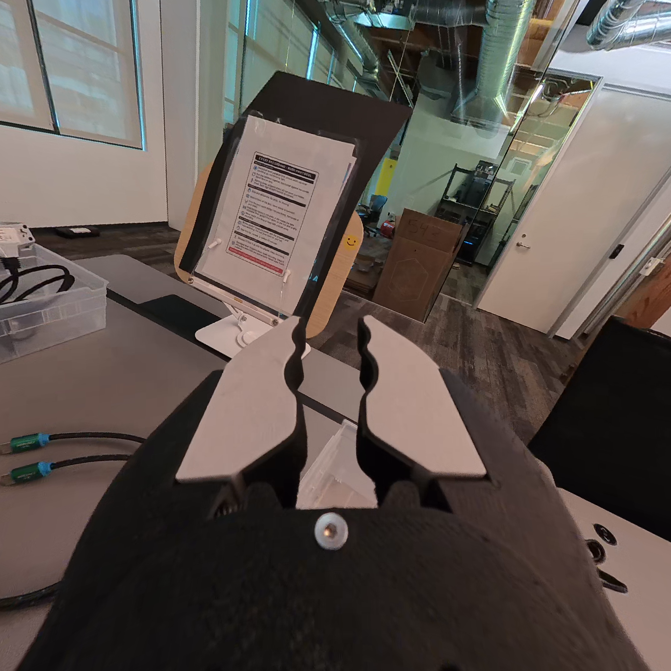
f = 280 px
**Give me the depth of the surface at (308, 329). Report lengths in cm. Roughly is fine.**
The surface at (308, 329) sits about 49 centimeters away.

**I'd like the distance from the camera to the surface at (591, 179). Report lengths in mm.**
About 2923 millimeters.

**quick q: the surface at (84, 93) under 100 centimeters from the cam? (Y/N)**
N

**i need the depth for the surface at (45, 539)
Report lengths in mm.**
Estimated at 285 millimeters.

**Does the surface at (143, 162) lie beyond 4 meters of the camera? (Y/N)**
N

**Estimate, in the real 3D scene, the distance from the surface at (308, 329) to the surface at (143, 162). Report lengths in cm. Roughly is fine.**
Best guess: 352 centimeters.

